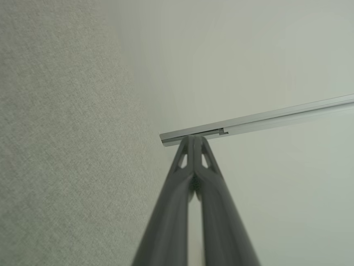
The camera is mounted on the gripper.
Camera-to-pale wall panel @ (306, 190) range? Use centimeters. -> 79.6 cm
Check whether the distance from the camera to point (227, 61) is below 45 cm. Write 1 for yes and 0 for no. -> 0
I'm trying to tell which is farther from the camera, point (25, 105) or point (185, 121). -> point (185, 121)
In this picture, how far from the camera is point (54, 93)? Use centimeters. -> 20.5 cm
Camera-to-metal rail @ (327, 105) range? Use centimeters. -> 62.8 cm
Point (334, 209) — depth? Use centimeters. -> 81.2 cm
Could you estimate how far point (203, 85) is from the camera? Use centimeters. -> 67.4 cm
